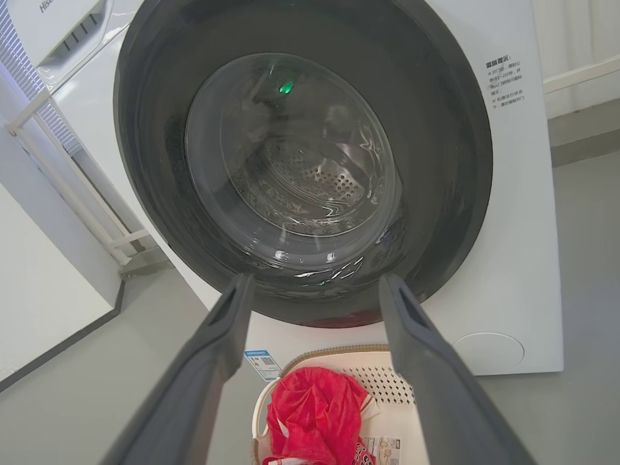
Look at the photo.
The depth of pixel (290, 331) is 573 mm.
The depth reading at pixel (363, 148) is 389 mm.
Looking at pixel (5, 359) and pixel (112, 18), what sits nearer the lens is pixel (112, 18).
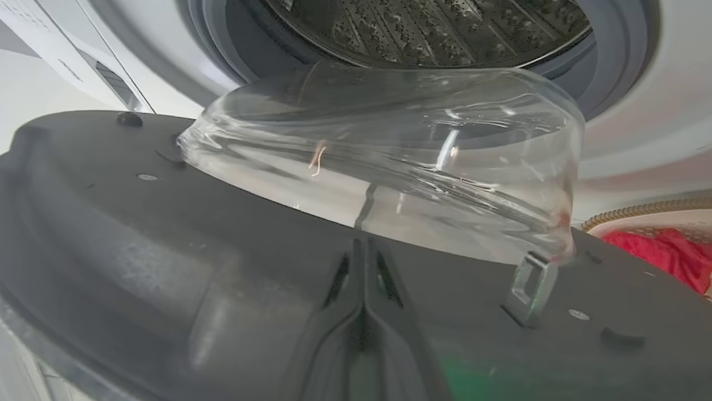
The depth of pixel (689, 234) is 421 mm.
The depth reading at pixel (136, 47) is 292 mm.
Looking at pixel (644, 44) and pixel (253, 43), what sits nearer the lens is pixel (644, 44).
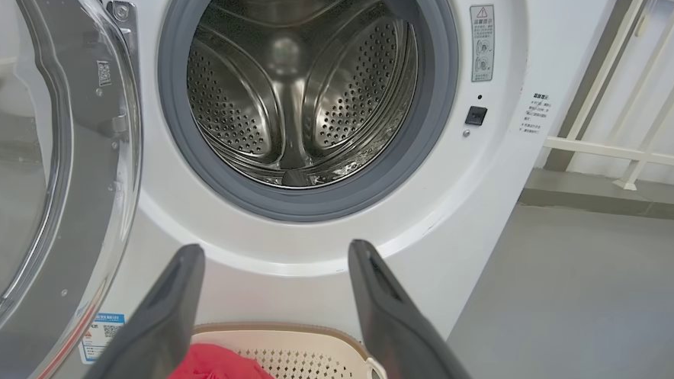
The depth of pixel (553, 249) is 1169 mm.
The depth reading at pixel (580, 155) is 1549 mm.
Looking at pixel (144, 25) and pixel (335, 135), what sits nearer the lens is pixel (144, 25).
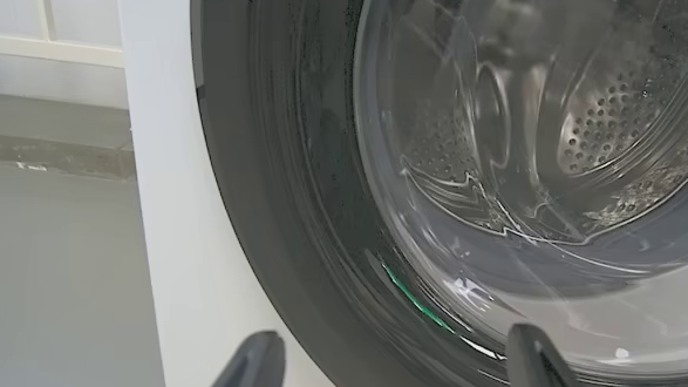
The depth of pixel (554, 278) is 423 mm.
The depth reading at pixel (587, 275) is 417 mm.
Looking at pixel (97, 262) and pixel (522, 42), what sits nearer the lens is pixel (522, 42).
